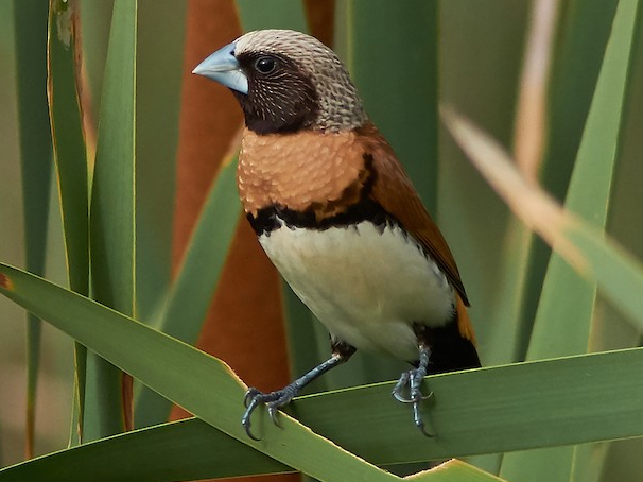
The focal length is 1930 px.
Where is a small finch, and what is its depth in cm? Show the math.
Position in the image: (339, 217)
Edges: (250, 33), (422, 430)
Span in pixels = √((422 - 250)² + (430 - 33)²) = 433 px
True span ≈ 9.8 cm
Depth = focal length × true span / span in pixels = 1930 × 9.8 / 433 = 43.7 cm
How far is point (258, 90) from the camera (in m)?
0.437
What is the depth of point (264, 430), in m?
0.381
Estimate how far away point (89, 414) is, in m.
0.404
